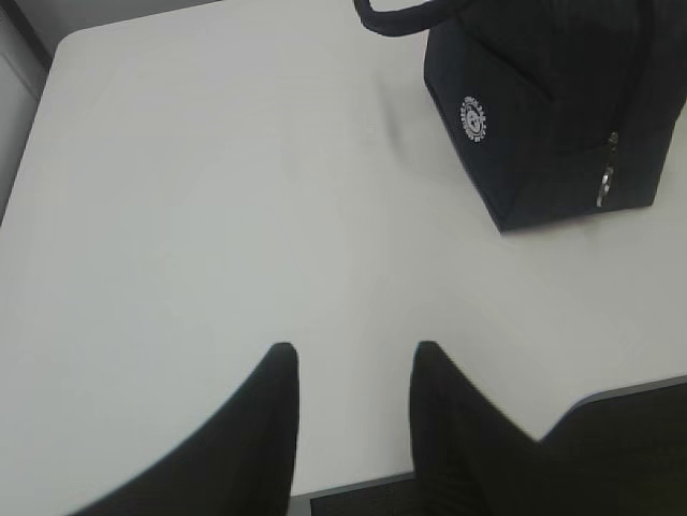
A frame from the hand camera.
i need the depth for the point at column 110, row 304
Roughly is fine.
417 millimeters.
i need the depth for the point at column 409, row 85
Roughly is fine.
543 millimeters.
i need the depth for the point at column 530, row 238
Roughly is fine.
414 millimeters.
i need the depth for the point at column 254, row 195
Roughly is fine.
473 millimeters.
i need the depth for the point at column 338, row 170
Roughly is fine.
481 millimeters.
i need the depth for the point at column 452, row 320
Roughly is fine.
376 millimeters.
